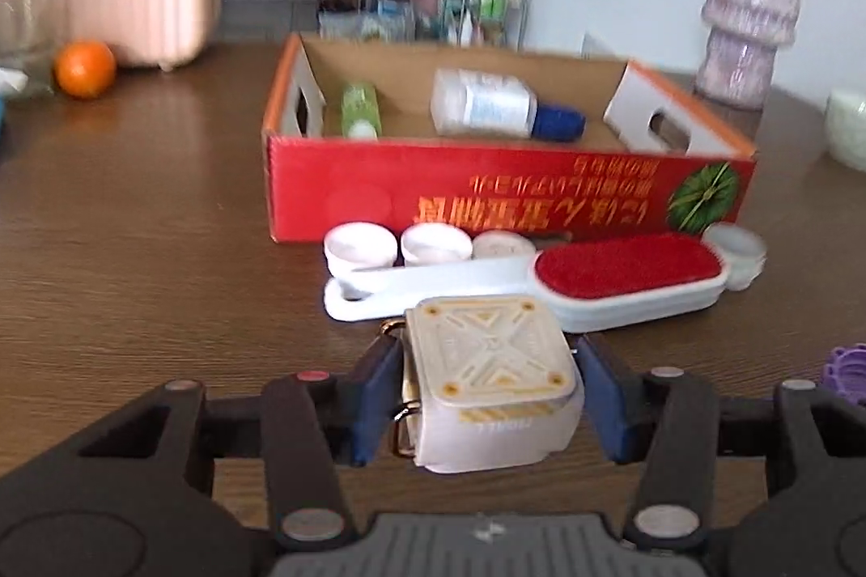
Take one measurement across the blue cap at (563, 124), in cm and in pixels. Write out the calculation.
Physical span ≈ 4.7 cm
Opposite edges: (534, 120), (584, 128)
Span in the image = sqrt((584 - 534)^2 + (128 - 120)^2) = 51 px
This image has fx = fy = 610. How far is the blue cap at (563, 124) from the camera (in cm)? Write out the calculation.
Depth = focal length * physical span / span in the image = 610 * 4.7 / 51 = 56.2 cm
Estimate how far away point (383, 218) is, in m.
0.35
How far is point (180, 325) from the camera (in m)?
0.27
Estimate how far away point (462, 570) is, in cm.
5.2
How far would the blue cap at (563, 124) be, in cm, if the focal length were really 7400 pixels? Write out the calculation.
Depth = focal length * physical span / span in the image = 7400 * 4.7 / 51 = 682.0 cm
